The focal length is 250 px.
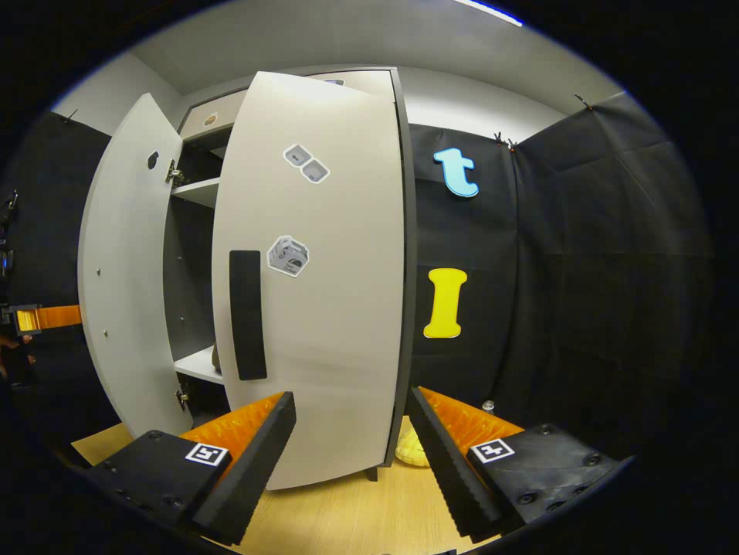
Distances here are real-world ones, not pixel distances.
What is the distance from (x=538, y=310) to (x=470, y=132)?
3.212ft

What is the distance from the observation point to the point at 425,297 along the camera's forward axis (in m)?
0.964

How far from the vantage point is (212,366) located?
443 mm

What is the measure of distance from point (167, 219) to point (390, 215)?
0.485m

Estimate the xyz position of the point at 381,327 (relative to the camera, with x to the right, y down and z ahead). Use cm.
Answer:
(1.7, 8.0, 34.1)

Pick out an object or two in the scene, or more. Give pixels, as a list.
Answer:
- wooden floor (330, 517)

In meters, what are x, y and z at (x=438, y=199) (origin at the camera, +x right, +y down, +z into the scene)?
(0.288, -0.360, 0.930)

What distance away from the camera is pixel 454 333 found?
971 millimetres

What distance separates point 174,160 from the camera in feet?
1.200

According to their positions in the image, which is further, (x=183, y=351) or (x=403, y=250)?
(x=183, y=351)

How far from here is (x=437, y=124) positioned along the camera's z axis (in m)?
0.947

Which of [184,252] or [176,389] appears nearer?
[176,389]

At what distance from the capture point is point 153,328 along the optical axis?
0.350 meters

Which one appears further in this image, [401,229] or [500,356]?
[500,356]

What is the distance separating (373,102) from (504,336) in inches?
42.58

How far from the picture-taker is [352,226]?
0.317 m

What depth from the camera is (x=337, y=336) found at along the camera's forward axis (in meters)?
0.317

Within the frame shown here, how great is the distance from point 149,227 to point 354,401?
0.540m
